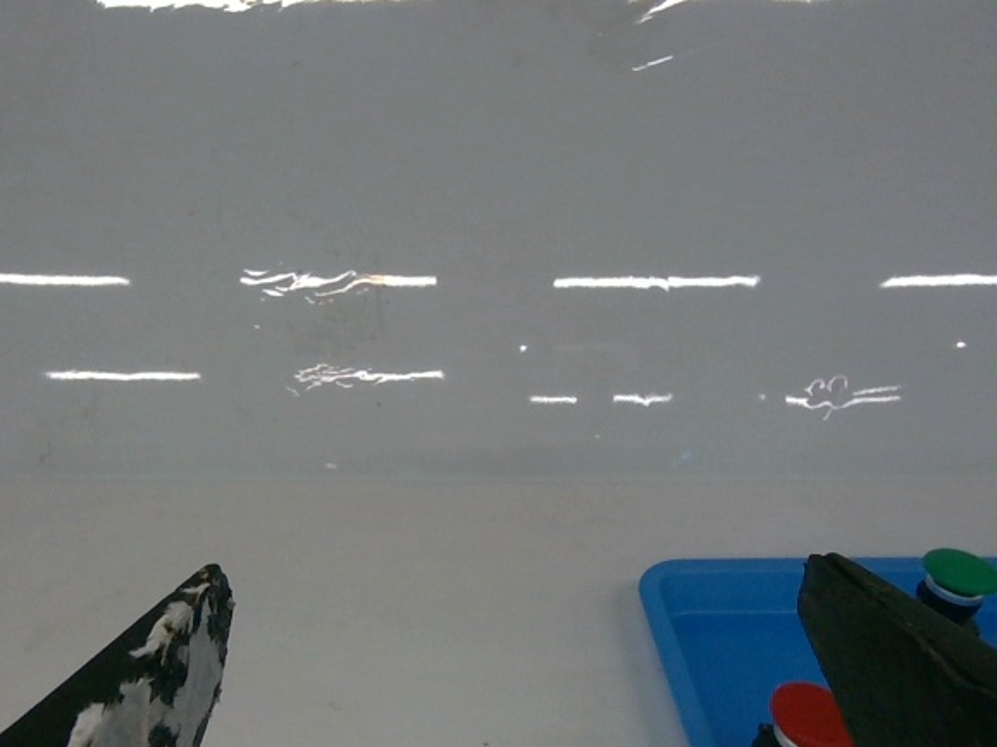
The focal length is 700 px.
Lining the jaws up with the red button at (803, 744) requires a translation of 14.2cm right and 20.6cm down.
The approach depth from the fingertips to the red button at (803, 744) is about 11.7cm.
